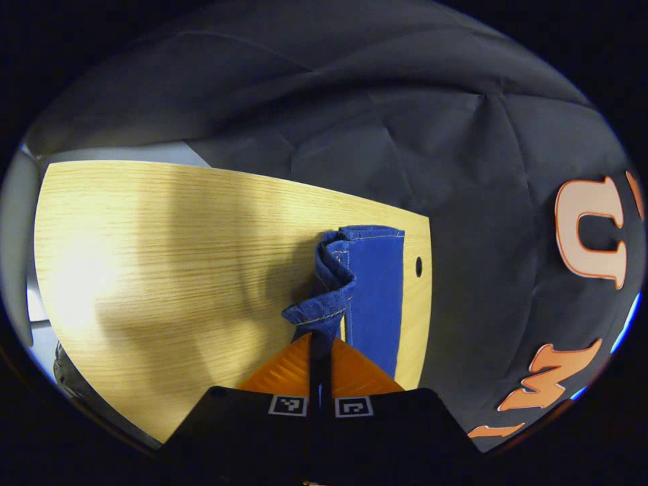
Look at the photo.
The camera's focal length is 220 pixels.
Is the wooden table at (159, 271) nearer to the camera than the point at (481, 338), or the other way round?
The wooden table at (159, 271), I think.
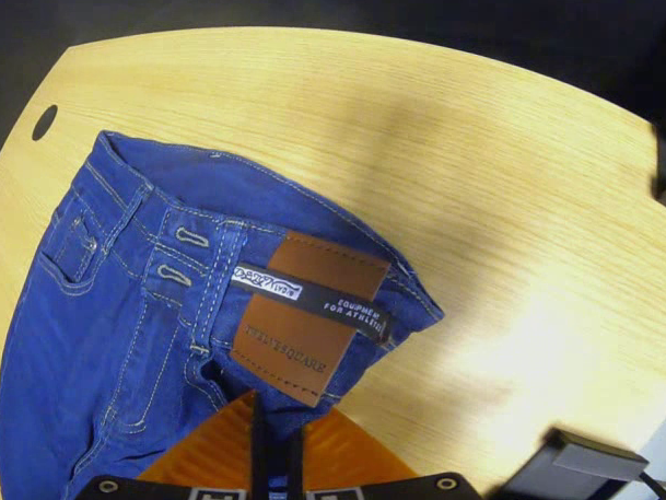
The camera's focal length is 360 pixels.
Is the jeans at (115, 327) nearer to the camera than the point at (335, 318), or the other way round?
The point at (335, 318), I think.
